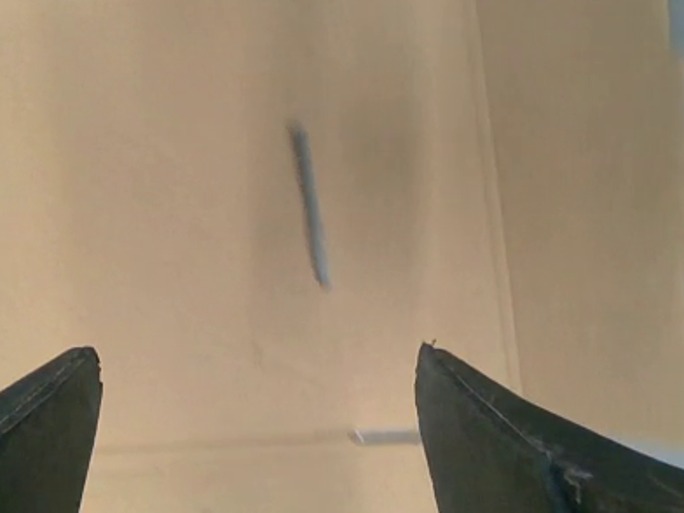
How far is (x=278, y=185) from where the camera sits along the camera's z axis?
25.4cm

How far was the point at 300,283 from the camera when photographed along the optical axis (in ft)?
0.851

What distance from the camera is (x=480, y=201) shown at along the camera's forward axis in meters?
0.245

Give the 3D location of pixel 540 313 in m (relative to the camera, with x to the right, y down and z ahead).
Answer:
(0.068, 0.020, 0.248)

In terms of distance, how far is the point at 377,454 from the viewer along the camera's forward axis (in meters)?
0.267

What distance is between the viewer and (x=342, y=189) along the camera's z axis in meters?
0.251

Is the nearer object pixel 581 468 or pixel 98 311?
pixel 581 468

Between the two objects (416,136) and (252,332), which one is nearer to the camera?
(416,136)

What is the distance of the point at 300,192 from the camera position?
25.3cm

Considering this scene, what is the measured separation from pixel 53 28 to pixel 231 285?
12.1cm

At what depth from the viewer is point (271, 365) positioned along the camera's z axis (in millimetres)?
267

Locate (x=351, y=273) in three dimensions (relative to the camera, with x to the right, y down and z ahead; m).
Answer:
(0.003, 0.006, 0.256)

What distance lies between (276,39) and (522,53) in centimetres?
8.3

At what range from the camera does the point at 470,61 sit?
23.7 centimetres

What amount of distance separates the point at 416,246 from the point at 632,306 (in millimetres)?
75

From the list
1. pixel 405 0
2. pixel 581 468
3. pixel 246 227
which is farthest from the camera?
pixel 246 227

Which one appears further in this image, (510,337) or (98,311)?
(98,311)

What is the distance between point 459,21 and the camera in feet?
0.772

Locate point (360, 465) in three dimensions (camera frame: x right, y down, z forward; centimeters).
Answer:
(0.7, 8.2, 26.8)

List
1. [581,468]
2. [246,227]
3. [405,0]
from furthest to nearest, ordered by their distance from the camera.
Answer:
1. [246,227]
2. [405,0]
3. [581,468]

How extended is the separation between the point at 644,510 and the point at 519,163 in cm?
18.8

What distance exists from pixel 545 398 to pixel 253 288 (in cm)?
11.3

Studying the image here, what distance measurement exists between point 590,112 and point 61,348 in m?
0.221
